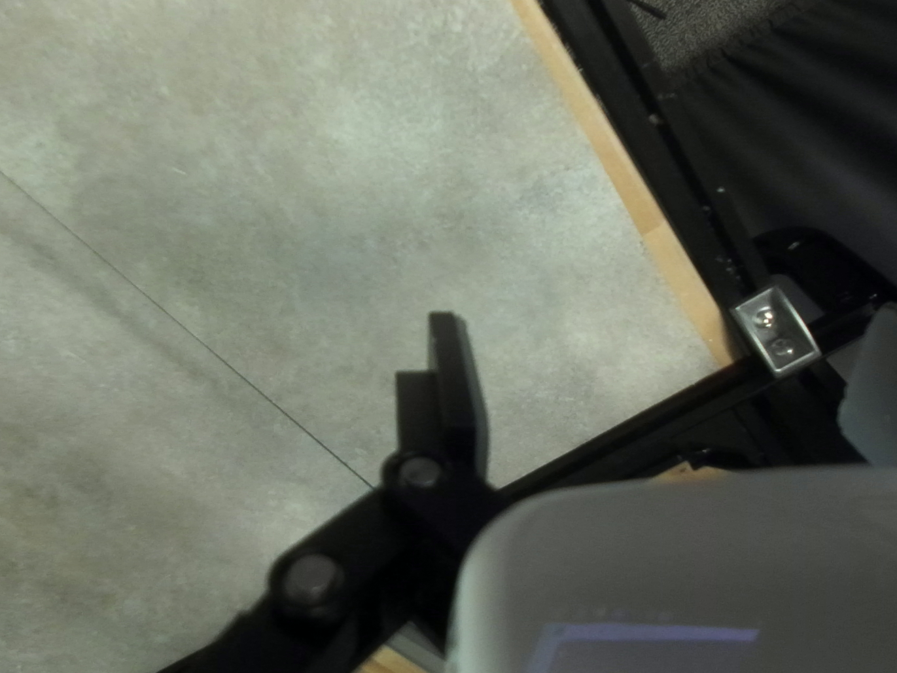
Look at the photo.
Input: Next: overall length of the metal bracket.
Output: 3.4 cm.
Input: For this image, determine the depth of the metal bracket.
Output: 28.2 cm.
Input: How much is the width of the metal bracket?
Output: 2.1 cm.
